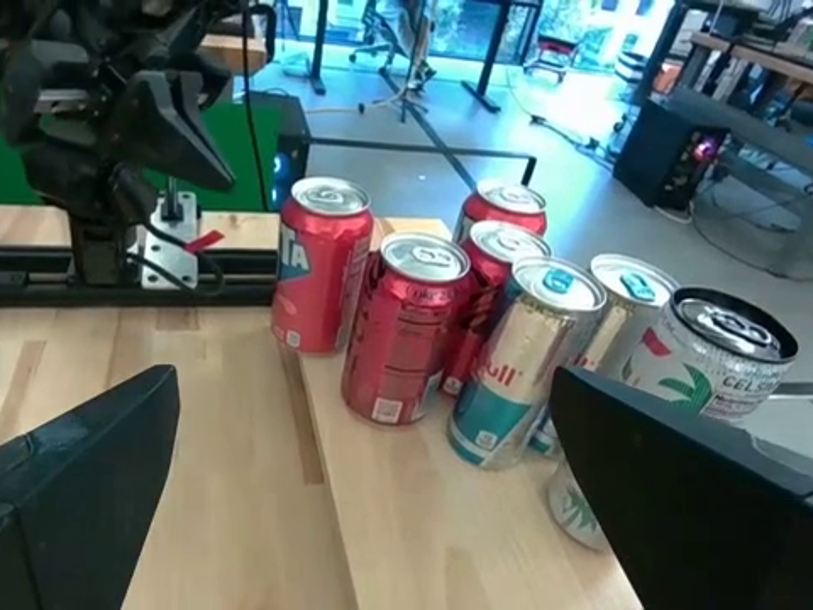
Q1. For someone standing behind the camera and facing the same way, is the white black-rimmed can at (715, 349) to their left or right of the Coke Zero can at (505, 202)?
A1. right

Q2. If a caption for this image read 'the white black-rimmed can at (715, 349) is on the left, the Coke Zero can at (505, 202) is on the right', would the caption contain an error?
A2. yes

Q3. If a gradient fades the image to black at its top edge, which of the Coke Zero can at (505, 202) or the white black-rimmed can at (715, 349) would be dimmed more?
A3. the Coke Zero can

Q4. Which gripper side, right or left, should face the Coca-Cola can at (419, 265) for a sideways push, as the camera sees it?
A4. right

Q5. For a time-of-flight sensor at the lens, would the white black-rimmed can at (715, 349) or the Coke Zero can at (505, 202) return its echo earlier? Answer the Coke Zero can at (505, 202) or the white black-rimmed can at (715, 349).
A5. the white black-rimmed can

